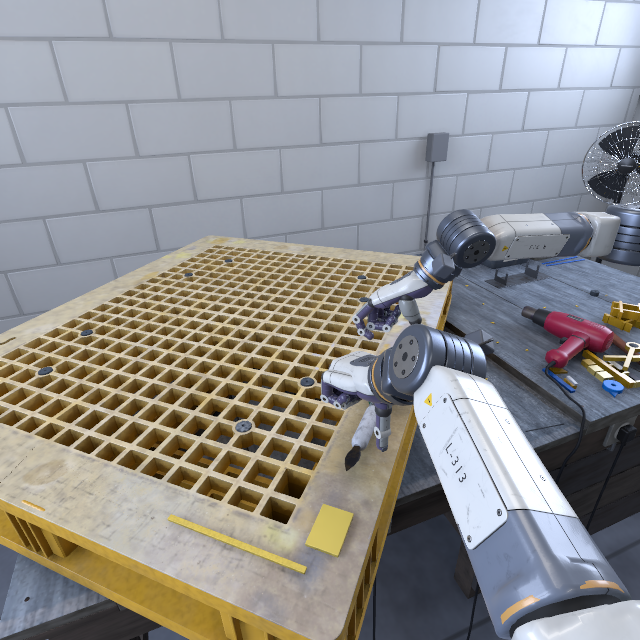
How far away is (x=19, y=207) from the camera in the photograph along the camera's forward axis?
1815 mm

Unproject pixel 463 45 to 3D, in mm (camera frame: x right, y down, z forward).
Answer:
(770, -1473, 2219)

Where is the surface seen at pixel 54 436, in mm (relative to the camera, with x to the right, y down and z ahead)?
(-449, 197, 699)

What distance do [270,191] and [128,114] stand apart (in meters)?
0.72

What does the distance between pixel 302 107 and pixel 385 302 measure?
5.648 ft

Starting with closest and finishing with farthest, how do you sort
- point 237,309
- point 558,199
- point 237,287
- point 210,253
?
point 237,309, point 237,287, point 210,253, point 558,199

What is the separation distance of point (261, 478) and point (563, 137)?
9.849 feet

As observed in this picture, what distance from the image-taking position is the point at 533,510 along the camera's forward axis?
0.816ft

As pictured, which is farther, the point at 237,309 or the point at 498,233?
the point at 237,309

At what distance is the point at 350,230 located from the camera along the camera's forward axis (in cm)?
245.2

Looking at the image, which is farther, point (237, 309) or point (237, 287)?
point (237, 287)

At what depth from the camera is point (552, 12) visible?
91.28 inches

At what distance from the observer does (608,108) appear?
2756 mm

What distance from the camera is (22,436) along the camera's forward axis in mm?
701

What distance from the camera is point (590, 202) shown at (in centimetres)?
307.5

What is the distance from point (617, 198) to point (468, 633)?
7.481ft

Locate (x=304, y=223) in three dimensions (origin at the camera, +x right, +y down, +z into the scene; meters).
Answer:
(-0.087, -0.543, 2.328)

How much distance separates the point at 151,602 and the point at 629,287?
1740 mm

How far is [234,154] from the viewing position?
6.689 feet

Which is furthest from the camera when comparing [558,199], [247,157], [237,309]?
[558,199]

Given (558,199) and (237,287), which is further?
(558,199)

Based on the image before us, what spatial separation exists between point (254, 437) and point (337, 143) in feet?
6.21

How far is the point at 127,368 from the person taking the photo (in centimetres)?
87.9
